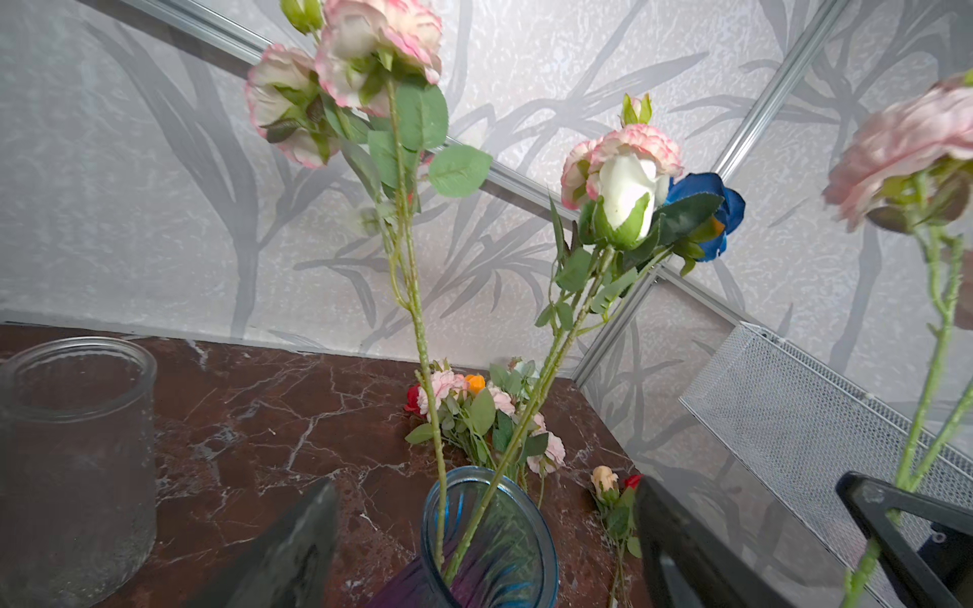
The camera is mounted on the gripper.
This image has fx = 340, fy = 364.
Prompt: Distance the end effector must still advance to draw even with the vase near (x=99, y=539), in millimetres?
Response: 91 mm

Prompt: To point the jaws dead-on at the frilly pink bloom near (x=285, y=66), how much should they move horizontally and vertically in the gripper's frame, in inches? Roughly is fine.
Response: 4 in left, then 4 in up

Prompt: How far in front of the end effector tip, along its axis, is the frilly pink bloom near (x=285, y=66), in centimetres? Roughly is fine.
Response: 13 cm

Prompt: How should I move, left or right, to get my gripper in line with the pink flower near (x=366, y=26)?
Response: Left

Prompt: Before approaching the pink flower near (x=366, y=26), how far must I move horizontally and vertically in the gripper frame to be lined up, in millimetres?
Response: 48 mm left, then 121 mm up

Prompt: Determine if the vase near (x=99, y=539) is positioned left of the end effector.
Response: Yes

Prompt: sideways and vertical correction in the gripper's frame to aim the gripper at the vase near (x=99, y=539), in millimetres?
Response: 278 mm left, then 167 mm down

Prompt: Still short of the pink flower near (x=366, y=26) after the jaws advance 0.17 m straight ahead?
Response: No

